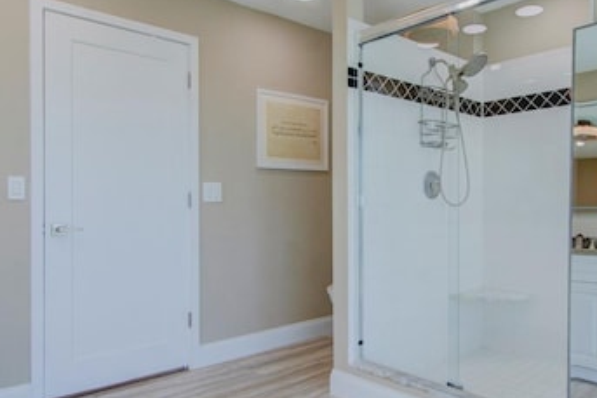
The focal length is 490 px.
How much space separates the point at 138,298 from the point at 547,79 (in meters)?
2.91

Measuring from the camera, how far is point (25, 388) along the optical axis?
107 inches

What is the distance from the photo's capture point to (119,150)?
3.00 m

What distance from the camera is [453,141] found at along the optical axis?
127 inches

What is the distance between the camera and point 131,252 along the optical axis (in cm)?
306

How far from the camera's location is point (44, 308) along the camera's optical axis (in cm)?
279

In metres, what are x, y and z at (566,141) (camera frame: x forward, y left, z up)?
(2.93, -1.72, 0.37)

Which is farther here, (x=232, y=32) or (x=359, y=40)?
(x=232, y=32)

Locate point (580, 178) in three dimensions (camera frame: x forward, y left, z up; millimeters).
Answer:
(1660, -1024, 76)

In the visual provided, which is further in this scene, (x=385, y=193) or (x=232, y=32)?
(x=232, y=32)

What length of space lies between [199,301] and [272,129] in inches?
51.0

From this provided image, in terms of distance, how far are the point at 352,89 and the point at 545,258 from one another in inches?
67.1

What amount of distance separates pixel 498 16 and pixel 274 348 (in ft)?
9.23

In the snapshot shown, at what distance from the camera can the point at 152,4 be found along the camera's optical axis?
10.2 ft

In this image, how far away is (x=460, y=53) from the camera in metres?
3.05

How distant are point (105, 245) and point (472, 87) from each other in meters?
2.55

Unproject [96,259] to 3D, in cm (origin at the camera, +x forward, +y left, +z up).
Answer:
(295, 111, -34)

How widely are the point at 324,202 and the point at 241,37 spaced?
4.53 feet

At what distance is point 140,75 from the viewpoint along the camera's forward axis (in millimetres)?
3067

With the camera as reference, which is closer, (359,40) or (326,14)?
(359,40)

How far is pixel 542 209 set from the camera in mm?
3083
